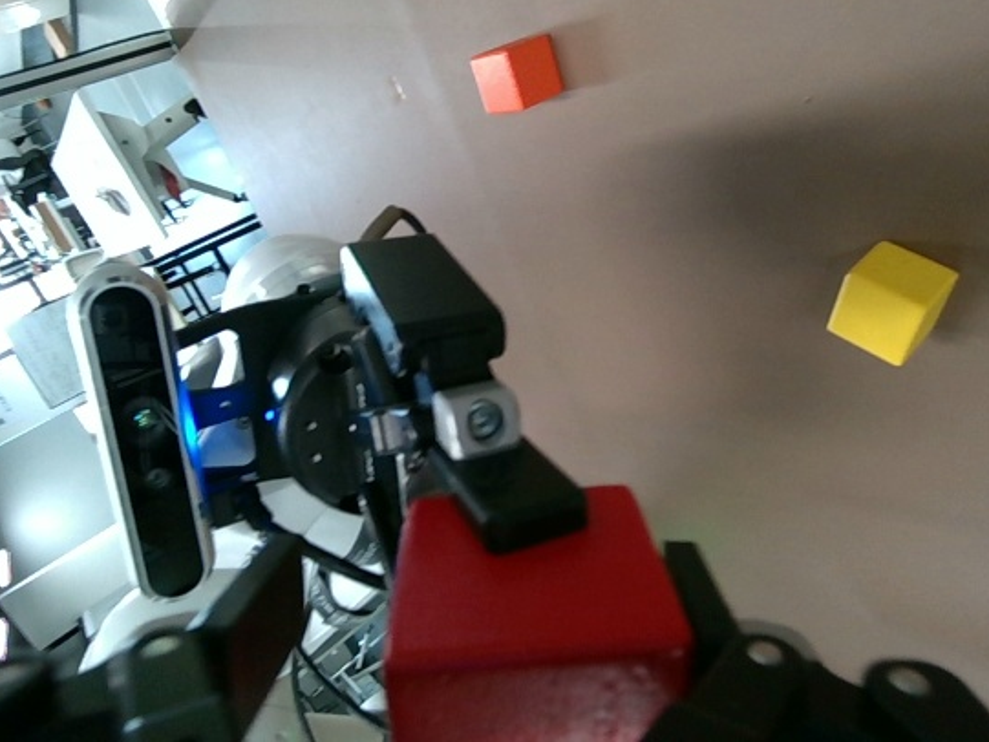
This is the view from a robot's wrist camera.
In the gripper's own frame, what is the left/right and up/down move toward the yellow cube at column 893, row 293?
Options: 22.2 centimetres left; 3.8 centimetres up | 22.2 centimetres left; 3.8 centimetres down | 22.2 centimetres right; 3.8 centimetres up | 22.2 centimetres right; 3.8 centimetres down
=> 22.2 centimetres right; 3.8 centimetres up
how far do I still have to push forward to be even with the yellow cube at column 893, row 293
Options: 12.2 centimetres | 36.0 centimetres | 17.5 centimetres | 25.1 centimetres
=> 25.1 centimetres
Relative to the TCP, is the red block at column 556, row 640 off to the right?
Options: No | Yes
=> Yes
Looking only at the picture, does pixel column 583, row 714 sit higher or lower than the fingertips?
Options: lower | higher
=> lower
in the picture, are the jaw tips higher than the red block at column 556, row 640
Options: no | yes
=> yes
